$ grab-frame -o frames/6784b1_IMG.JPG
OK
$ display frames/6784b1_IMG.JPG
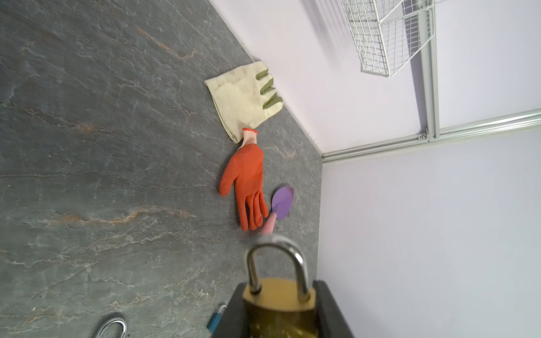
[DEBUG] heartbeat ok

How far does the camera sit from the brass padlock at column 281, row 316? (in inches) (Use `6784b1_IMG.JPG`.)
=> The brass padlock at column 281, row 316 sits 2.8 inches from the camera.
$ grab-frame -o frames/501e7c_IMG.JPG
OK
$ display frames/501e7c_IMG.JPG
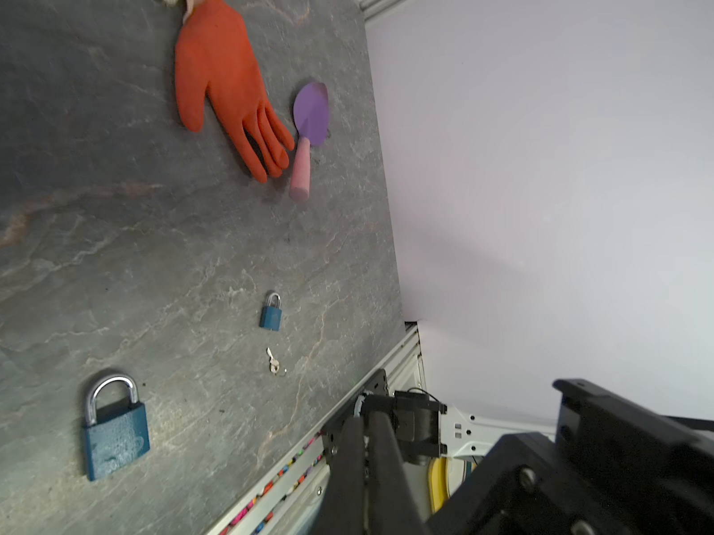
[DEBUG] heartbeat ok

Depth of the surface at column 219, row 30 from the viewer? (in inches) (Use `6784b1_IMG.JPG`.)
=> Along the camera's viewing axis, the surface at column 219, row 30 is 19.3 inches out.
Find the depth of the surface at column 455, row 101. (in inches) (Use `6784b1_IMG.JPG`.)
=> Along the camera's viewing axis, the surface at column 455, row 101 is 24.5 inches out.
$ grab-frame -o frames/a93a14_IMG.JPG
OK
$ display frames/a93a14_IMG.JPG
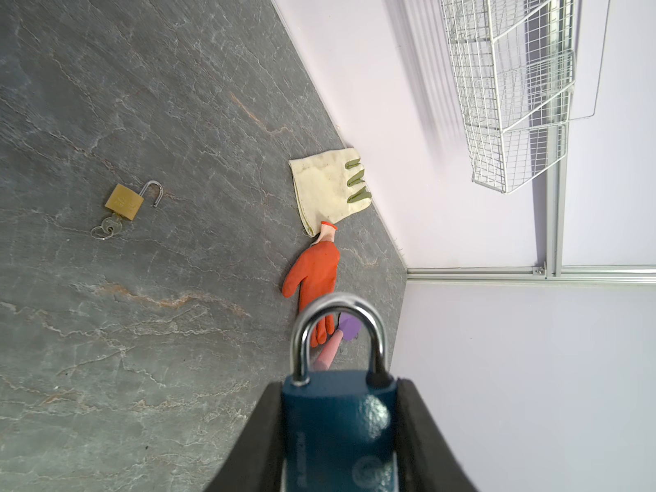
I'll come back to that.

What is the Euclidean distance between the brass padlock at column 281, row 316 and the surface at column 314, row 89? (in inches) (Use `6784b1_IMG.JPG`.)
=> The 3D distance between the brass padlock at column 281, row 316 and the surface at column 314, row 89 comes to 26.7 inches.
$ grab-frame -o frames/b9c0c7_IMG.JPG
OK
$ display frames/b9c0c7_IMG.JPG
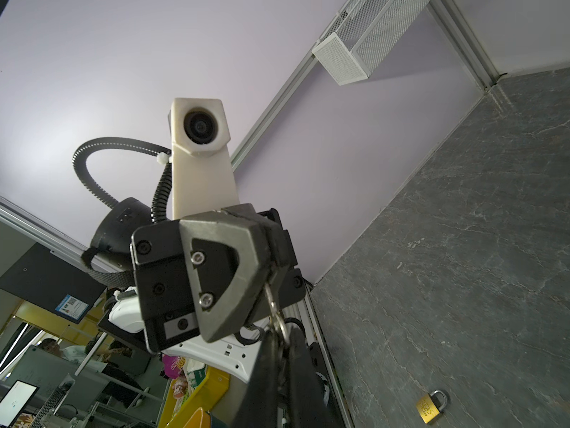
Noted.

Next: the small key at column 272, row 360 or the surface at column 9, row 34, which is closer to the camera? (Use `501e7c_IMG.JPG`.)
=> Of the small key at column 272, row 360 and the surface at column 9, row 34, nearest the camera position is the surface at column 9, row 34.
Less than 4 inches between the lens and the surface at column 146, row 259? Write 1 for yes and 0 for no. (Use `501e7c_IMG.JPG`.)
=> 0
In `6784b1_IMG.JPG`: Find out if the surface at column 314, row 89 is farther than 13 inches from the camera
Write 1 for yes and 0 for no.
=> 1
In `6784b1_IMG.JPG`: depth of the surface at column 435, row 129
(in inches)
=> Relative to the camera, the surface at column 435, row 129 sits at a depth of 27.0 inches.
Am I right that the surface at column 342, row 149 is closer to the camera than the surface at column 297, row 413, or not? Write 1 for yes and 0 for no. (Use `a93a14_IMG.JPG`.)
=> 0
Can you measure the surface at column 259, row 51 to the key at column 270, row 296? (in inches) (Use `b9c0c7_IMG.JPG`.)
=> A straight line from the surface at column 259, row 51 to the key at column 270, row 296 would be 23.7 inches long.
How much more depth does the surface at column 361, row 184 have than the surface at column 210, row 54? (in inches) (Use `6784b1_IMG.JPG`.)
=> With the surface at column 210, row 54 set to zero depth, the surface at column 361, row 184 sits at 14.1 inches.
